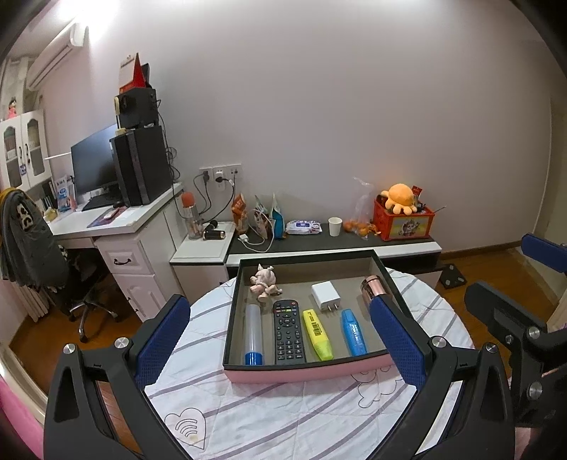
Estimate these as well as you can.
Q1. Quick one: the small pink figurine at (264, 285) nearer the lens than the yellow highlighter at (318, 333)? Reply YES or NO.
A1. NO.

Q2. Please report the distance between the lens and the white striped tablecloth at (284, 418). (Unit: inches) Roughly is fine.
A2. Looking through the camera, the white striped tablecloth at (284, 418) is about 8 inches away.

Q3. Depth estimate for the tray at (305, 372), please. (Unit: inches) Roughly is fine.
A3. The distance from the camera to the tray at (305, 372) is 9 inches.

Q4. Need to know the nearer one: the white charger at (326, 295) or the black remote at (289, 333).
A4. In this photo, of the white charger at (326, 295) and the black remote at (289, 333), the one closer to the camera is the black remote.

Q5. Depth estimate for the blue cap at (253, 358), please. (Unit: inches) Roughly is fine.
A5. From the lens, the blue cap at (253, 358) is about 11 inches away.

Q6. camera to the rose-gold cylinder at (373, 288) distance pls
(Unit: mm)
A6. Looking through the camera, the rose-gold cylinder at (373, 288) is about 350 millimeters away.

